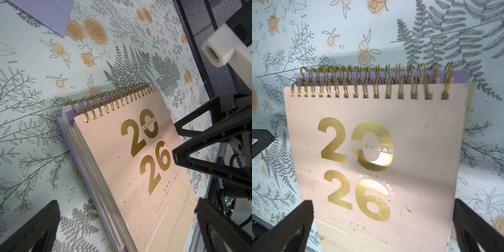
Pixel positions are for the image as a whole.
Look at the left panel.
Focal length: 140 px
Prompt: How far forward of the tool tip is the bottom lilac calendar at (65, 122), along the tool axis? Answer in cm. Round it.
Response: 5 centimetres in the pointing direction.

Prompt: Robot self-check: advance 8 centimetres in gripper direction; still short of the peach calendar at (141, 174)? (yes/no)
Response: No

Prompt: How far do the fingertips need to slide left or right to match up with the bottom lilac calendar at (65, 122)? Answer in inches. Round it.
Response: It's 2 inches to the left.

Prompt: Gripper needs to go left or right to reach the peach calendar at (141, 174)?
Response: Looks like right.

